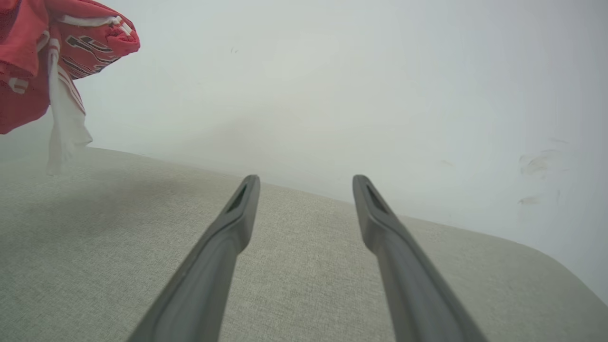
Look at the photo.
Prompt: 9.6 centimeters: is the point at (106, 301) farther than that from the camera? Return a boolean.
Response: true

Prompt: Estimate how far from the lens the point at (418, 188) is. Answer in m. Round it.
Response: 0.58

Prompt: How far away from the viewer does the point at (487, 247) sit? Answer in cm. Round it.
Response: 37

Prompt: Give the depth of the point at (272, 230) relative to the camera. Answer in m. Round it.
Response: 0.33

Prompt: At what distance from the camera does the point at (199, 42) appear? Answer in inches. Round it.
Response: 23

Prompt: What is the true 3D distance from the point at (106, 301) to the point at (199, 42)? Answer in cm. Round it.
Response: 59

